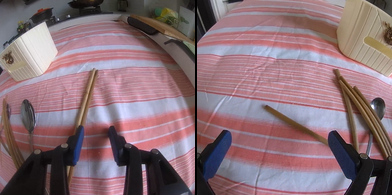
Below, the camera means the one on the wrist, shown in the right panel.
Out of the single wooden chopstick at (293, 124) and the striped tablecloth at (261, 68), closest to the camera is the single wooden chopstick.
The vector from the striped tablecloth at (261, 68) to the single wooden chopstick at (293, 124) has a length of 9.9 centimeters.
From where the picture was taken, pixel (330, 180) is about 10.9 centimeters away.
